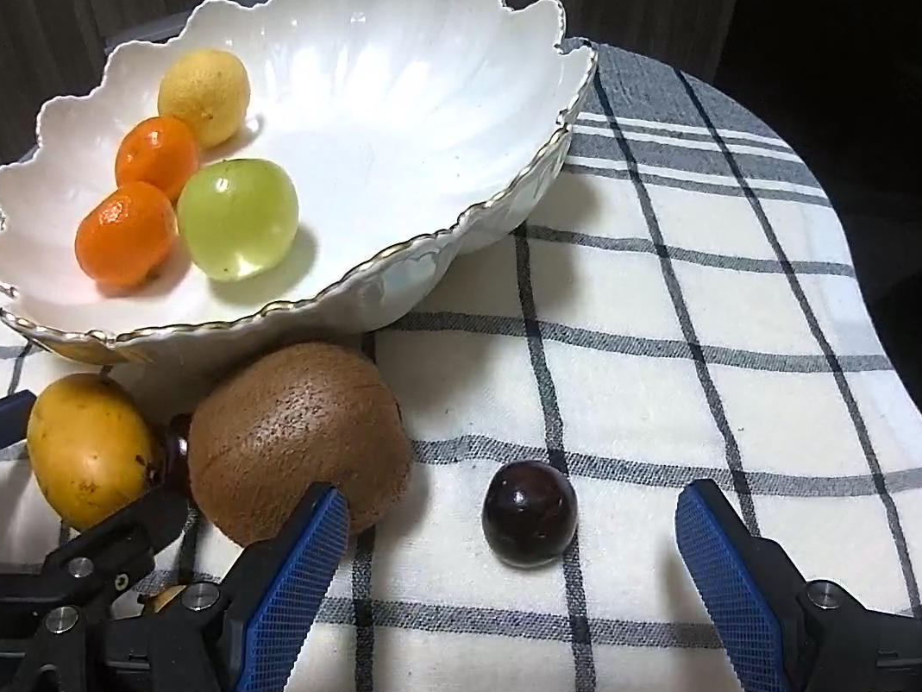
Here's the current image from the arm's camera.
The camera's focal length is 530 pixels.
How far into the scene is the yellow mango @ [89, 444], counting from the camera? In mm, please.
120 mm.
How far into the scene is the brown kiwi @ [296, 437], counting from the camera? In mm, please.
116 mm.
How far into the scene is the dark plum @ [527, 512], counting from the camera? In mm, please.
132 mm.
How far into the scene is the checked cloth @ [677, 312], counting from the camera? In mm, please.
201 mm.
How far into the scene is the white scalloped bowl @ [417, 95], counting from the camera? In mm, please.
267 mm.
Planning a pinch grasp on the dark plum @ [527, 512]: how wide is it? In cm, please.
2.5 cm.
